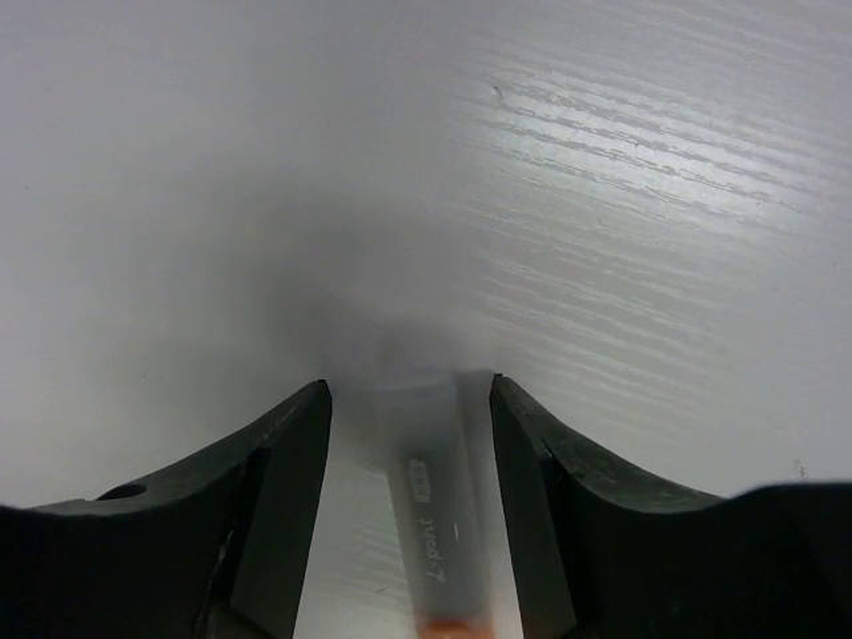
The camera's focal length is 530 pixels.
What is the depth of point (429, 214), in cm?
14.1
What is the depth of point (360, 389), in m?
0.152
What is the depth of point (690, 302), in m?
0.144
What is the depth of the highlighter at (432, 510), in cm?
15.5
